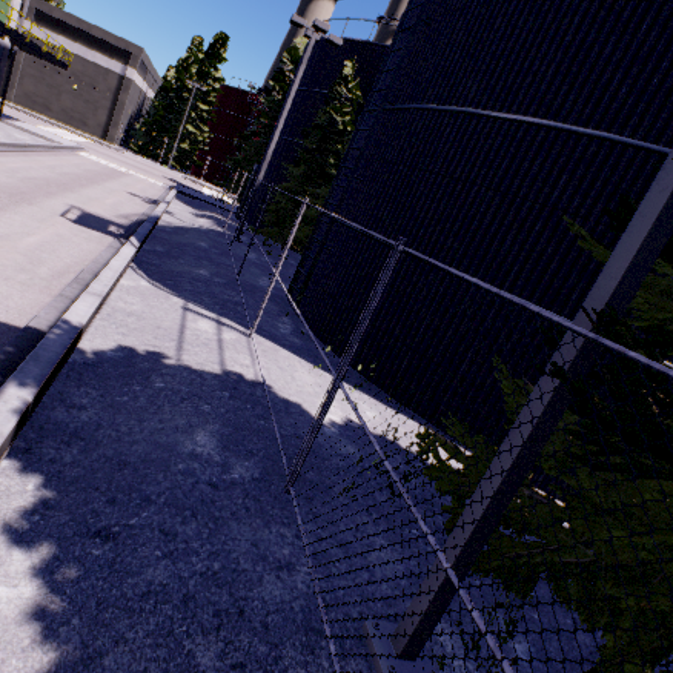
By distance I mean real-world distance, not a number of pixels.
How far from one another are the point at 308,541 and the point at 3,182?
15.9 metres

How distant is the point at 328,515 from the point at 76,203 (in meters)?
15.6

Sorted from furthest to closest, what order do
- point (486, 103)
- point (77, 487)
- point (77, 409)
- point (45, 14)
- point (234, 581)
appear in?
point (45, 14), point (486, 103), point (77, 409), point (77, 487), point (234, 581)

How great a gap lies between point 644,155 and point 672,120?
2.06 ft

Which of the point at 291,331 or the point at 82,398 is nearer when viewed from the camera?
the point at 82,398

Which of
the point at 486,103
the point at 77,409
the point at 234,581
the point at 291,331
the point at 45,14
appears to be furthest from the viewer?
the point at 45,14

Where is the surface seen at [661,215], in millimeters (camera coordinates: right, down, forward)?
(2031, -774, 3305)

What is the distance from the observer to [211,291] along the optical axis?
42.5 feet

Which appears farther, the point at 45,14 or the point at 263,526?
the point at 45,14

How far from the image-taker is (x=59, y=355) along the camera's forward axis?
593 centimetres

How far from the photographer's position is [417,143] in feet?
37.1

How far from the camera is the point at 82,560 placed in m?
3.98

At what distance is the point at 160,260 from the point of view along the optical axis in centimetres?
1479

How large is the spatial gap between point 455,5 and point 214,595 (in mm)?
12589

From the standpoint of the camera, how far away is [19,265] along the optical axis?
29.2ft

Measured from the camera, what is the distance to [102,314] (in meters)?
8.99

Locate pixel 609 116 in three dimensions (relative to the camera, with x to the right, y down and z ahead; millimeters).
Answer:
(4602, -3798, 8781)

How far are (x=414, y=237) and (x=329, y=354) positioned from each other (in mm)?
3356

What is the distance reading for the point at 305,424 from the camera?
7668mm

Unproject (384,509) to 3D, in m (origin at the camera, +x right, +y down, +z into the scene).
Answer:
(0.57, 2.18, 6.41)

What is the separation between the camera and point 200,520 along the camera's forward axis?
480cm

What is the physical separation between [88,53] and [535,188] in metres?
58.0

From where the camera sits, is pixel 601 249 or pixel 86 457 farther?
pixel 86 457
